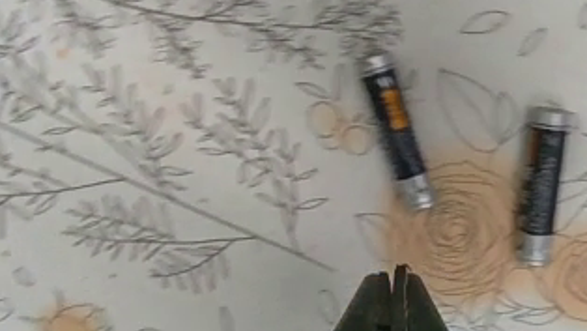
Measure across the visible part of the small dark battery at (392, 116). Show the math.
Actual size ≈ 4.2 cm
Edge pixels: (373, 55), (421, 209)
Size in the image = √((421 - 373)² + (209 - 55)²) = 161 px
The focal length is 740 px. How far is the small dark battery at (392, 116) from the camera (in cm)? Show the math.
Depth = focal length × actual size / size in the image = 740 × 4.2 / 161 = 19.3 cm
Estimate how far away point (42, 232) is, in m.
0.210
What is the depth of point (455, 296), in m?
0.211
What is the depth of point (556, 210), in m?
0.196
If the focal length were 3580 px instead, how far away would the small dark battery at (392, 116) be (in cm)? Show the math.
Depth = focal length × actual size / size in the image = 3580 × 4.2 / 161 = 93.4 cm
